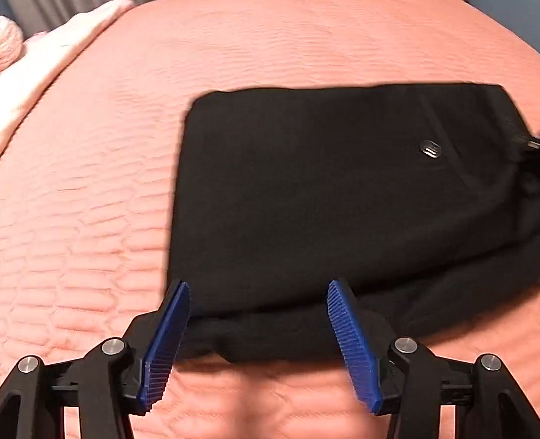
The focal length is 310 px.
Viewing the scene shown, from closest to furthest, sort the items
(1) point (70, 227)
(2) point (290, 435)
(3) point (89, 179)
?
(2) point (290, 435) < (1) point (70, 227) < (3) point (89, 179)

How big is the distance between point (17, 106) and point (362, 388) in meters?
0.70

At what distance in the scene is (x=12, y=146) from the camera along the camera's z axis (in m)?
0.40

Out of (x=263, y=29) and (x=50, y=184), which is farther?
(x=263, y=29)

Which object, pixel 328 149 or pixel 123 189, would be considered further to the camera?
pixel 123 189

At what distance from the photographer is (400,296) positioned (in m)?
0.17

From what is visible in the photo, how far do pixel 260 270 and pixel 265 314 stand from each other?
0.090 ft

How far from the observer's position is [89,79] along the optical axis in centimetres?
48.8

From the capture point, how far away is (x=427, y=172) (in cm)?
21.5

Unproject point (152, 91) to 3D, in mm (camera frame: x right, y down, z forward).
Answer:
(-172, -188, 398)

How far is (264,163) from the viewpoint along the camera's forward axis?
0.809 feet

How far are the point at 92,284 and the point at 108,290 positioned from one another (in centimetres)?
2.0

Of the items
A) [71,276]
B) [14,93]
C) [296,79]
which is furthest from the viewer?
[14,93]

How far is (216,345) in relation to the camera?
0.16 m

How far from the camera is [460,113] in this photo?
253 millimetres

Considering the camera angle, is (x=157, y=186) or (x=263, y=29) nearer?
(x=157, y=186)

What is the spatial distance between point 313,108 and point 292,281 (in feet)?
0.58

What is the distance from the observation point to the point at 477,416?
4.8cm

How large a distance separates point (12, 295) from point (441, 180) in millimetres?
407

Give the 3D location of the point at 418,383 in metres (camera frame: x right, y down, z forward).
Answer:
(0.036, 0.040, 0.060)

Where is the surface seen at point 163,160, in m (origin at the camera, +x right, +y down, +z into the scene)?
(-0.110, -0.060, 0.299)

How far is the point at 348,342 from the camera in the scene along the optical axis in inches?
3.57

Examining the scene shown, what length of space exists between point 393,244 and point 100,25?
1012 millimetres
